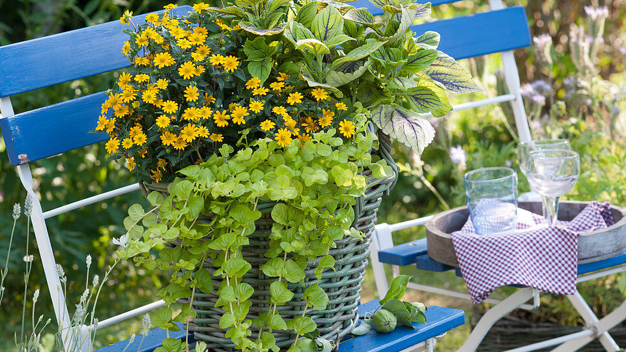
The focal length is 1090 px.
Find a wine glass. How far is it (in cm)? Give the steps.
Position in the image: (552, 177)
Edge pixels: (548, 226), (554, 149)
Size in pixels = sqrt((554 - 548)^2 + (226 - 149)^2) = 77 px
Actual size: about 15.4 cm
Distance from the camera = focal length * actual size / size in pixels = 1090 * 15.4 / 77 = 218.0 cm
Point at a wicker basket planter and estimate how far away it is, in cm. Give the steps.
Position in the image: (330, 280)
Edge pixels: (195, 328), (395, 182)
Size in pixels = sqrt((395 - 195)^2 + (328 - 182)^2) = 248 px
Actual size: about 41.6 cm
Distance from the camera = focal length * actual size / size in pixels = 1090 * 41.6 / 248 = 182.8 cm
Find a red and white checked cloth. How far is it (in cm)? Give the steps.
Position in the image: (526, 253)
Edge pixels: (462, 270), (612, 223)
Size in pixels = sqrt((612 - 462)^2 + (270 - 223)^2) = 157 px
Actual size: about 30.0 cm
Distance from the camera = focal length * actual size / size in pixels = 1090 * 30.0 / 157 = 208.3 cm
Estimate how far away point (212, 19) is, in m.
1.846
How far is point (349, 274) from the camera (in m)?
1.840
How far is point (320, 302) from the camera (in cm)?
177.3
